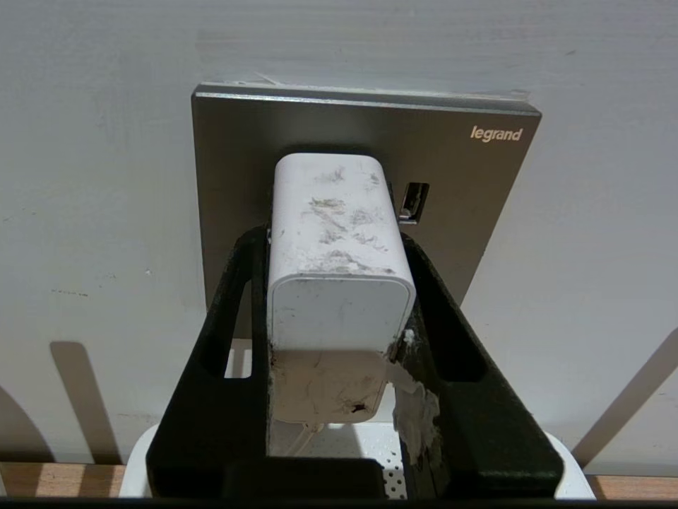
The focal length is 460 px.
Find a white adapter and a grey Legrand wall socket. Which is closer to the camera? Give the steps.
White adapter: at (340, 292), depth ≈ 9.2 cm
Grey Legrand wall socket: at (446, 142), depth ≈ 11.5 cm
Compare the depths: 9.2 < 11.5
Closer to the camera: white adapter
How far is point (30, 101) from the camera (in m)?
0.117
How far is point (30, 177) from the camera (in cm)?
13.1
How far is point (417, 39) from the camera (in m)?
0.108
